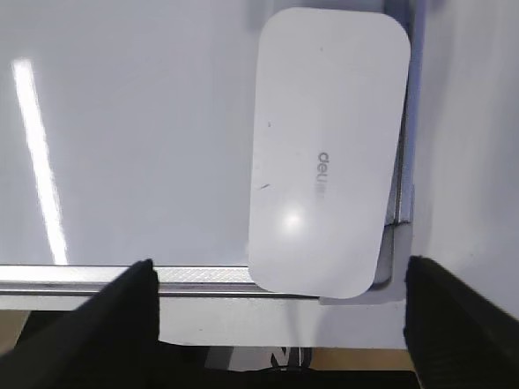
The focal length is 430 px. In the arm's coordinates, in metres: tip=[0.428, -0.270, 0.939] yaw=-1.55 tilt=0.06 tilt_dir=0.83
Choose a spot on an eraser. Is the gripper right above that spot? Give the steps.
Eraser: pixel (325, 154)
Spot straight below the gripper: (284, 183)
Gap right in the picture ≈ 0.018 m
Gap up in the picture ≈ 0.013 m
Picture right, in the arm's axes = (cos(yaw), sin(yaw)) = (cos(-1.55), sin(-1.55)) = (0.021, -1.000)
Picture up, in the arm's axes = (-sin(yaw), cos(yaw)) = (1.000, 0.021)
Move = gap right · picture right + gap up · picture up = 0.018 · (0.021, -1.000) + 0.013 · (1.000, 0.021) = (0.013, -0.018) m
New position = tip + move = (0.428, -0.270) + (0.013, -0.018) = (0.441, -0.288) m
Distance to move = √(0.013² + (-0.018)²) = 0.022 m
Lined up (within 0.02 m)? 0.022 ≥ 0.02, so no
